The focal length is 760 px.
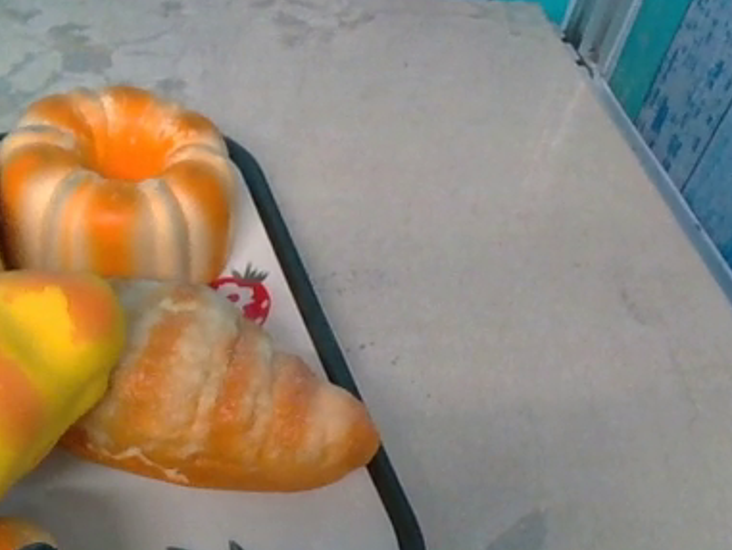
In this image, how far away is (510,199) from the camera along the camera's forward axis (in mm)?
397

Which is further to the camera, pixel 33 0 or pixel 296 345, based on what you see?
pixel 33 0

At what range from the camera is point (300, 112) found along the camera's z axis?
16.45 inches

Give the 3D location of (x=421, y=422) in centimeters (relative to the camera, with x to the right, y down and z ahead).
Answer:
(2.2, 5.8, 29.2)

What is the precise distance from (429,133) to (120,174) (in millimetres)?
180

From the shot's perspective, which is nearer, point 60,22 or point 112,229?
point 112,229

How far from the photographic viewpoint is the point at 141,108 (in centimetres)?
31.1

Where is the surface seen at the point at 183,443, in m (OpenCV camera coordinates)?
(-0.054, 0.050, 0.225)

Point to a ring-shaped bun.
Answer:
(116,181)

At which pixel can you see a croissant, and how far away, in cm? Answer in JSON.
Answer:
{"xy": [219, 404], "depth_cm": 22.6}

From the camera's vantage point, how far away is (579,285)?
0.360m

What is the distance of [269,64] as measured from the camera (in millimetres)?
444

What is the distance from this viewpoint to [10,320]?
192 mm

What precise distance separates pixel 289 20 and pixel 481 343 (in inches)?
10.29

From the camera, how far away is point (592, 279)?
364 mm

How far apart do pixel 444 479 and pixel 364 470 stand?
0.035m

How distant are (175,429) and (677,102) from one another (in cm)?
42.6

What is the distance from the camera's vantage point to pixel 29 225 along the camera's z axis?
27.8 centimetres

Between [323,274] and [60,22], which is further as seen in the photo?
[60,22]
